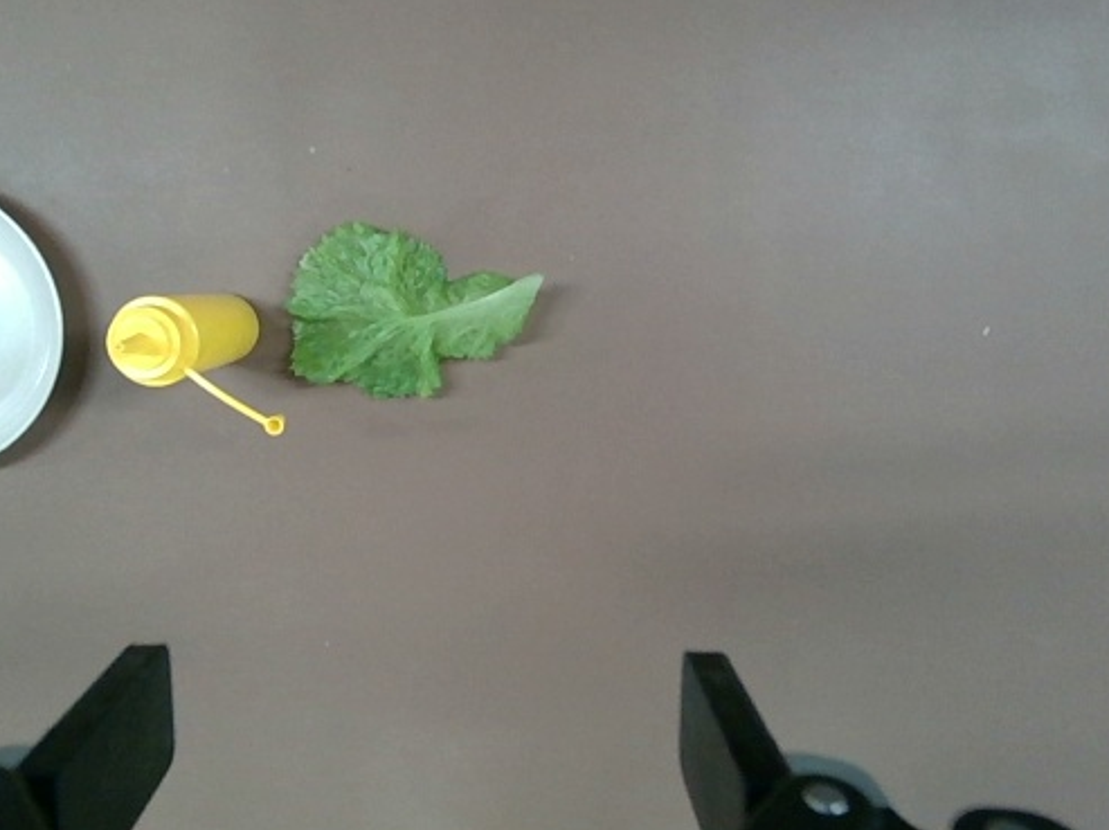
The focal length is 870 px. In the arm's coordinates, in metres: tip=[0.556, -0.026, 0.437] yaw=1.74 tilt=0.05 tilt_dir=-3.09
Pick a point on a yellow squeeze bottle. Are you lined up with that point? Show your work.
Yellow squeeze bottle: pixel (163, 338)
Spot straight below the gripper: (466, 398)
Gap right in the picture ≈ -0.152 m
Gap up in the picture ≈ 0.050 m
Picture right, in the arm's axes = (cos(yaw), sin(yaw)) = (cos(1.74), sin(1.74)) = (-0.168, 0.986)
Picture up, in the arm's axes = (-sin(yaw), cos(yaw)) = (-0.986, -0.168)
Move = gap right × picture right + gap up × picture up = -0.152 × (-0.168, 0.986) + 0.050 × (-0.986, -0.168) = (-0.024, -0.158) m
New position = tip + move = (0.556, -0.026) + (-0.024, -0.158) = (0.532, -0.184) m
Distance to move = √((-0.024)² + (-0.158)²) = 0.160 m
Lined up (within 0.02 m)? 0.160 ≥ 0.02, so no
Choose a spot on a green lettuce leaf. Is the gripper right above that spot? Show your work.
Green lettuce leaf: pixel (379, 316)
Spot straight below the gripper: (466, 398)
Gap right in the picture ≈ -0.056 m
Gap up in the picture ≈ 0.057 m
Picture right, in the arm's axes = (cos(yaw), sin(yaw)) = (cos(1.74), sin(1.74)) = (-0.168, 0.986)
Picture up, in the arm's axes = (-sin(yaw), cos(yaw)) = (-0.986, -0.168)
Move = gap right × picture right + gap up × picture up = -0.056 × (-0.168, 0.986) + 0.057 × (-0.986, -0.168) = (-0.047, -0.065) m
New position = tip + move = (0.556, -0.026) + (-0.047, -0.065) = (0.509, -0.091) m
Distance to move = √((-0.047)² + (-0.065)²) = 0.080 m
Lined up (within 0.02 m)? 0.080 ≥ 0.02, so no
